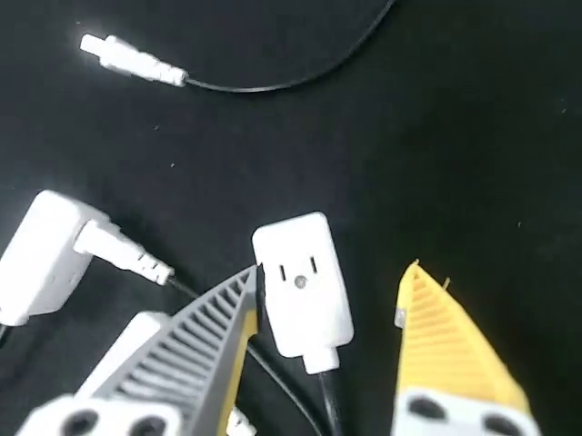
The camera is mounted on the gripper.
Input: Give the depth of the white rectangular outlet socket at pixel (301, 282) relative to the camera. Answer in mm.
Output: 147 mm
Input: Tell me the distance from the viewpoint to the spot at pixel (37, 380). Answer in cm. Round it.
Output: 18 cm
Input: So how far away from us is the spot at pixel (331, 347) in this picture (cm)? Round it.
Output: 14 cm
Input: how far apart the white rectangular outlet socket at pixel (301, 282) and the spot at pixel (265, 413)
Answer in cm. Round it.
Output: 6 cm
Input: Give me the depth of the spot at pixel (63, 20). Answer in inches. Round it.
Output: 9 in
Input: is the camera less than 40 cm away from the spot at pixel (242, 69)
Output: Yes
